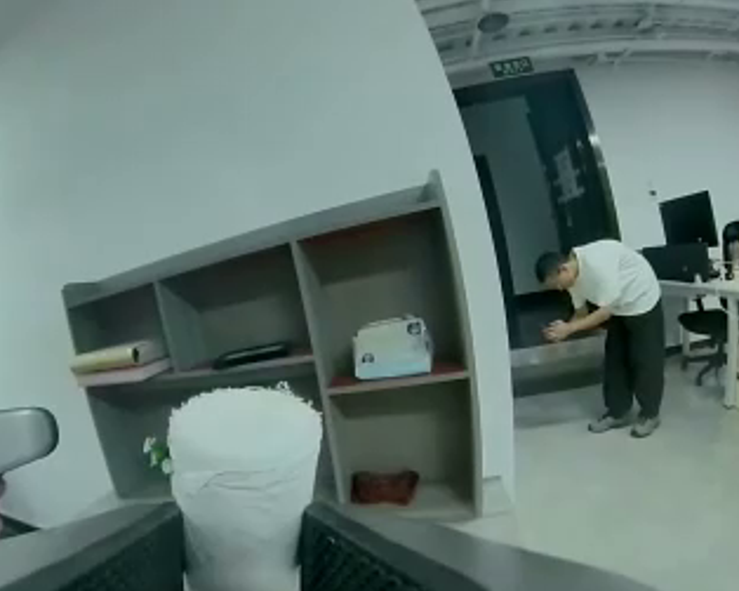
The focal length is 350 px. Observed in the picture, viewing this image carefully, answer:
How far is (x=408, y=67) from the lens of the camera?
0.687 m

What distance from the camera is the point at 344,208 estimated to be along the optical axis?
705 mm

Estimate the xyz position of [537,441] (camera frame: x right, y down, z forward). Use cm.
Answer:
(109.5, 87.6, 216.5)

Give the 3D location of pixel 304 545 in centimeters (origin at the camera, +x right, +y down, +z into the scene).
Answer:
(-1.6, 7.8, 9.5)

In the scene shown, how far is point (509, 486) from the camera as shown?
0.706 m

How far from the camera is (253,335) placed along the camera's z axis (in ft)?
2.442

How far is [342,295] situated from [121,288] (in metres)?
0.485

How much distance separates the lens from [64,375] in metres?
0.798

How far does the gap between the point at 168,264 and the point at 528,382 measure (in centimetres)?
316.9

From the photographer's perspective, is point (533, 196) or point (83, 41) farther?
point (533, 196)

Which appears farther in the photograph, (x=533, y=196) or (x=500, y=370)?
(x=533, y=196)

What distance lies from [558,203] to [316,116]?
3.692m

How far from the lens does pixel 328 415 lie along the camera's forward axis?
0.617 metres

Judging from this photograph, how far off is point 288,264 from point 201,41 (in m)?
0.603

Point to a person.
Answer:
(606, 333)

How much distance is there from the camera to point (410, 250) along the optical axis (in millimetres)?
713

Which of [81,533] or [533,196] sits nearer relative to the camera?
[81,533]

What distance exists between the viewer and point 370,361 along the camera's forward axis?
2.082 ft
